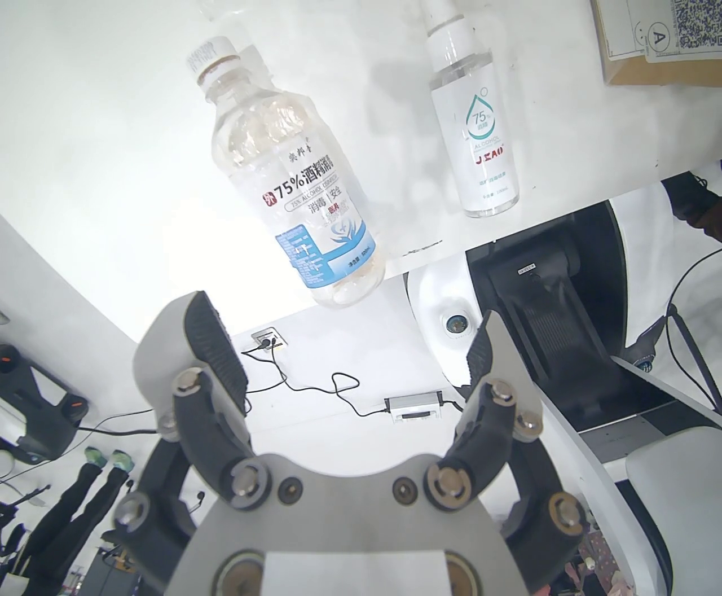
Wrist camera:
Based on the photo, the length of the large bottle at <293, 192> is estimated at 18.3 cm.
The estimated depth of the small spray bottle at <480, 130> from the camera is 15.9 cm.
